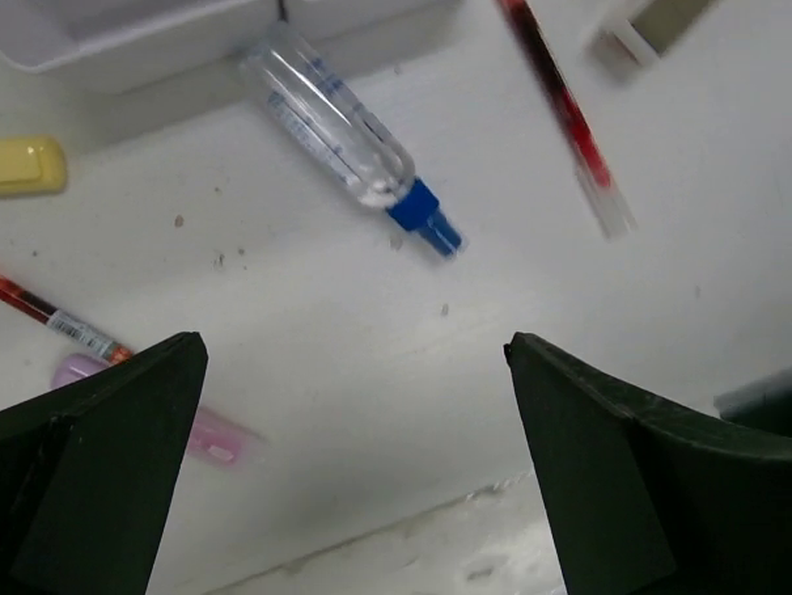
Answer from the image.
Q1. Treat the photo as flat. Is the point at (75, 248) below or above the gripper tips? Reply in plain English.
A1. The point at (75, 248) appears above the gripper tips in the photo.

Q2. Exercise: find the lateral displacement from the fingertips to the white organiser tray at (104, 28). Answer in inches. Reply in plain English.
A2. Something like 4.5 inches left.

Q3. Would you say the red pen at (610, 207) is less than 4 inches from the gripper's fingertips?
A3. No

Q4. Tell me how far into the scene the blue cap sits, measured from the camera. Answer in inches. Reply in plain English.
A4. Roughly 9.4 inches.

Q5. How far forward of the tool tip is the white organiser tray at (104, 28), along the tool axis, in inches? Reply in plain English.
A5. Something like 5.9 inches.

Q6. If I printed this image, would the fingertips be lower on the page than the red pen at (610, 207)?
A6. Yes.

